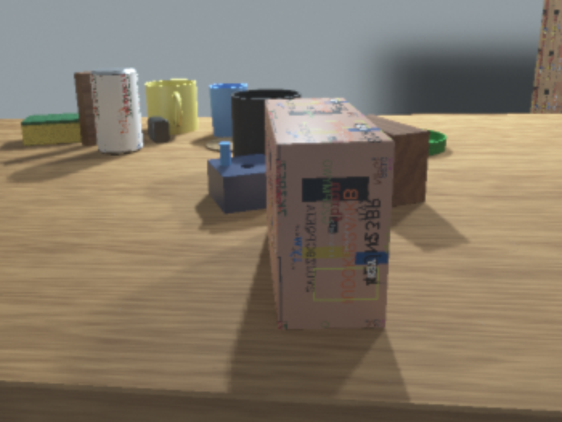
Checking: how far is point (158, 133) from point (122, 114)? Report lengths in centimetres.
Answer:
8.6
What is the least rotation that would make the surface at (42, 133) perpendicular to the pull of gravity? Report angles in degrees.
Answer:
89
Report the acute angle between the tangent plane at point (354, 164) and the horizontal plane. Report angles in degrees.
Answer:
90
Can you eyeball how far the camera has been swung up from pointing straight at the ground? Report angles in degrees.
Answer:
69
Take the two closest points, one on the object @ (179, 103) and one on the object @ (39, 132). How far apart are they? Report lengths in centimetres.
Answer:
10.1
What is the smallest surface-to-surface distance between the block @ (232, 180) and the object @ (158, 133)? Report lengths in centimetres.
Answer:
25.9
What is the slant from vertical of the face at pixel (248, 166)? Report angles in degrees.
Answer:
89
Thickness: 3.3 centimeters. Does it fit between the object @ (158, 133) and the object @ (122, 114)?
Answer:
No
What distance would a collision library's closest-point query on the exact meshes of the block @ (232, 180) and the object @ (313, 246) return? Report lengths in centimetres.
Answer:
5.4
